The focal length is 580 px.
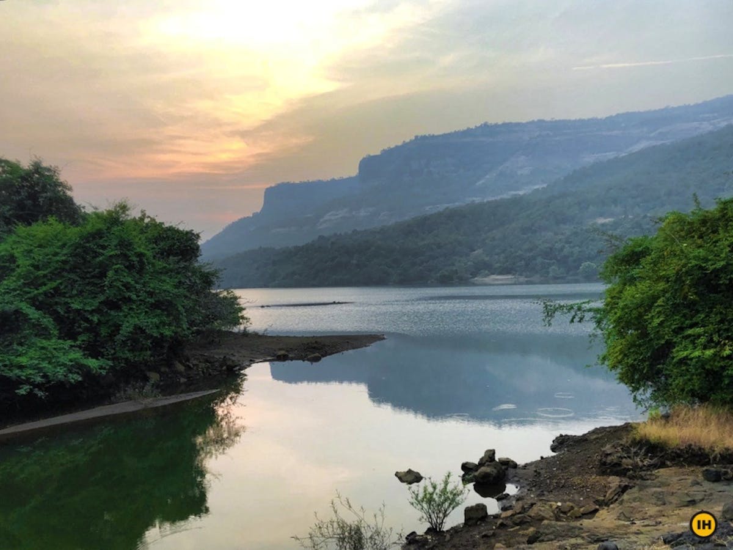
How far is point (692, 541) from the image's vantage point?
6.24m

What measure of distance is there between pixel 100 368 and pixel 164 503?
10874 millimetres

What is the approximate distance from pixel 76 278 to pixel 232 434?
940cm

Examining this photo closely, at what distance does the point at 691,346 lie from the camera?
11.1m

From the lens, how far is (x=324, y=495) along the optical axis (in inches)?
497

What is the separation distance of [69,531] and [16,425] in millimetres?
9946

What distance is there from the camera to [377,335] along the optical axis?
45469 mm

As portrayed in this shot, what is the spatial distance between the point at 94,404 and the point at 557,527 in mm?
19161

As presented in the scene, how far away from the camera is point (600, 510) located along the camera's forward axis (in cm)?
923

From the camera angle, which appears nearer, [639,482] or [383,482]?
[639,482]

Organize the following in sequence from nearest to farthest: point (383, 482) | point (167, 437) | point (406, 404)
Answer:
point (383, 482) → point (167, 437) → point (406, 404)

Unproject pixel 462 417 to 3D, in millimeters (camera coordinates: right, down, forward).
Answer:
(3182, 4698, 19266)

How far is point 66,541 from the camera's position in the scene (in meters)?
10.7

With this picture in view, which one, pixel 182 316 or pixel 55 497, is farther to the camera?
pixel 182 316

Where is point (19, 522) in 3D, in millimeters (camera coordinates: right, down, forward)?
(-6984, 4978, 11734)

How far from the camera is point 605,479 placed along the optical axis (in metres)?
10.8

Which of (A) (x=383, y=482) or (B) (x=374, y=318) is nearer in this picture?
(A) (x=383, y=482)

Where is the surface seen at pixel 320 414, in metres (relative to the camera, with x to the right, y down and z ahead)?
(-1.66, 5.03, 21.00)

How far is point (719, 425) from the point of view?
1041 cm

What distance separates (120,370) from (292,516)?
1542 cm

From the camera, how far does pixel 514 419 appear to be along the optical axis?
60.3ft

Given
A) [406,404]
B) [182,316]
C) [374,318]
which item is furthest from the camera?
[374,318]

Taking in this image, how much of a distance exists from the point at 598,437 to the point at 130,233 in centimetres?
1975
